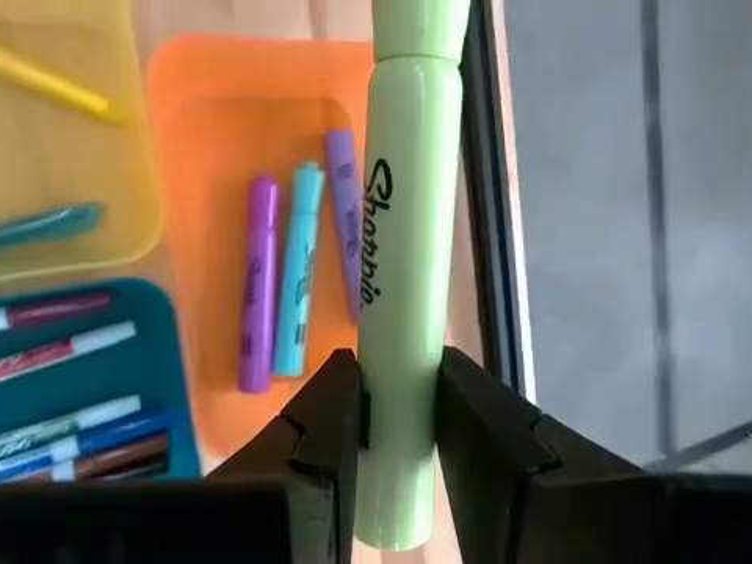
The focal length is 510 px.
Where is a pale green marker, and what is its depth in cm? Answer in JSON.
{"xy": [420, 25], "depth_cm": 8.5}
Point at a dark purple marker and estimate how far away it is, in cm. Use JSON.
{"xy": [263, 201], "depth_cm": 27.9}
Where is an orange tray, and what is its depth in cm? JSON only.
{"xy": [253, 96], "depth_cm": 28.5}
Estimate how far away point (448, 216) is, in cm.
9.5
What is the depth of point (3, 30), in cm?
23.9
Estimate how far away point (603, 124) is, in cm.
174.4
